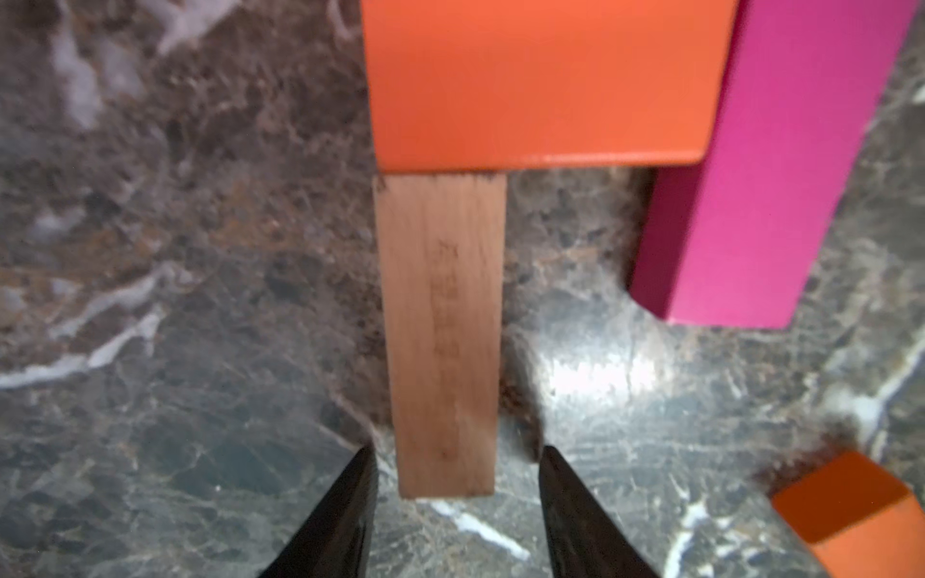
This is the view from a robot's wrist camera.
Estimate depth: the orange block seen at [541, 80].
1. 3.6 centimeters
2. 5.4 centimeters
2. 5.4 centimeters
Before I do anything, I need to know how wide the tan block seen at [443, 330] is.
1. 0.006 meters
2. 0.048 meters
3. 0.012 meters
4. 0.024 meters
4. 0.024 meters
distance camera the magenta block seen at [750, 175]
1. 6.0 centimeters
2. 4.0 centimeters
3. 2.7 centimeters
1. 6.0 centimeters
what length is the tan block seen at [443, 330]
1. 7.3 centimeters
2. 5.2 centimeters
1. 7.3 centimeters
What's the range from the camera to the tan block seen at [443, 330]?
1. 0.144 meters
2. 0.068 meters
2. 0.068 meters
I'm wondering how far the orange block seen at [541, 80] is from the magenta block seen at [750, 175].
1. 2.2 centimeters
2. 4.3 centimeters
2. 4.3 centimeters
